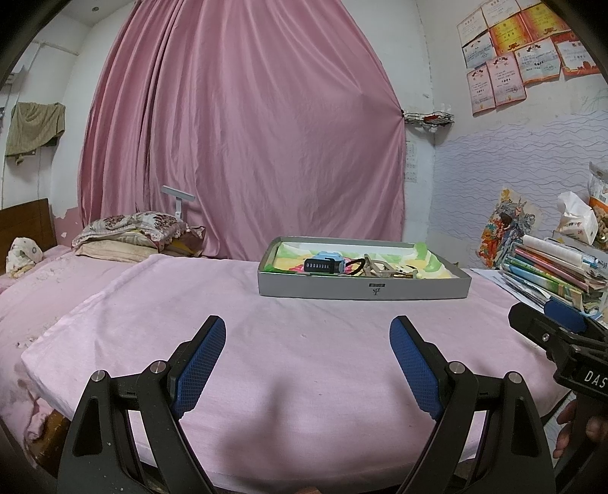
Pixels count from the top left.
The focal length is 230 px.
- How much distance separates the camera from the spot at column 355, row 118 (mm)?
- 1180mm
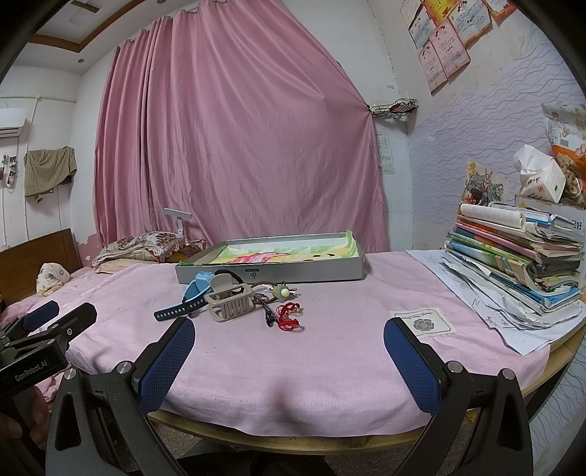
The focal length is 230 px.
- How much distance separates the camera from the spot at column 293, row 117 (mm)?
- 1221mm
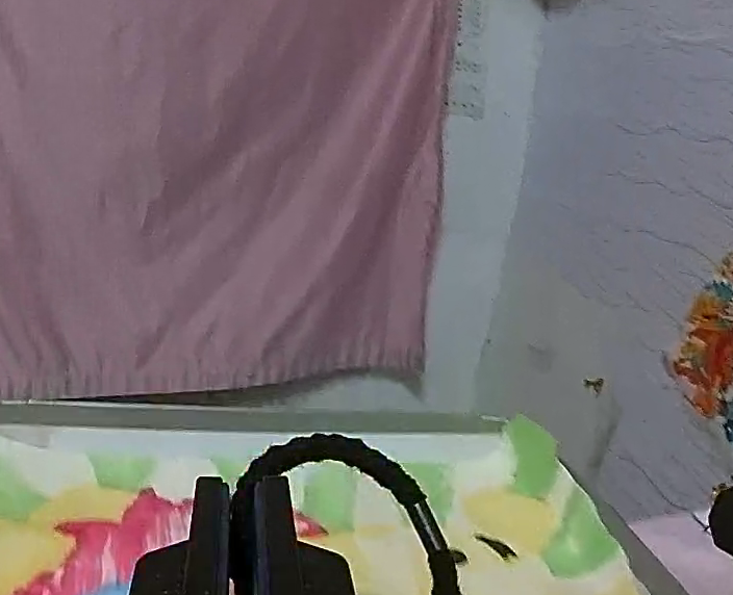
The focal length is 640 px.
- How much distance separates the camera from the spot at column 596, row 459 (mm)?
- 1113mm
